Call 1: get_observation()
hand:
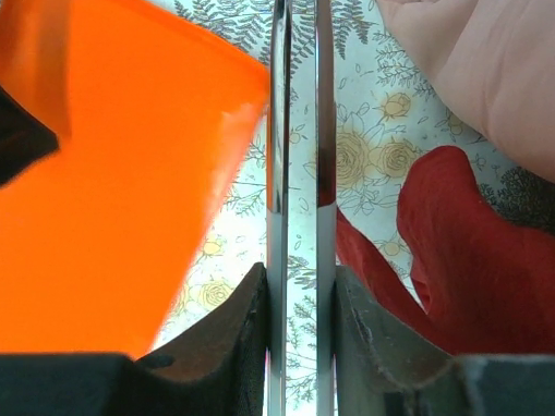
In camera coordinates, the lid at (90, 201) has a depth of 369 millimeters.
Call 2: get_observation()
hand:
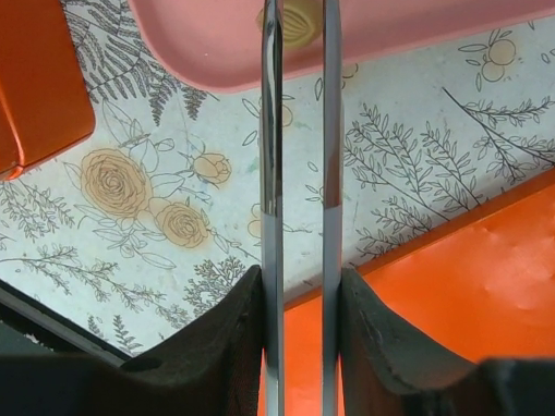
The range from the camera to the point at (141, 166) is 243 millimeters.
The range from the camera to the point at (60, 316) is 312 millimeters.
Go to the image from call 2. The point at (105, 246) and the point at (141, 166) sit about 60 millimeters from each other.
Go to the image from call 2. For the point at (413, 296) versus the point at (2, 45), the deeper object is the point at (413, 296).
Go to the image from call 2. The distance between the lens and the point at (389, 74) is 193 millimeters.
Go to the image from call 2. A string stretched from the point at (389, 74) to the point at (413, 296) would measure 110 millimeters.
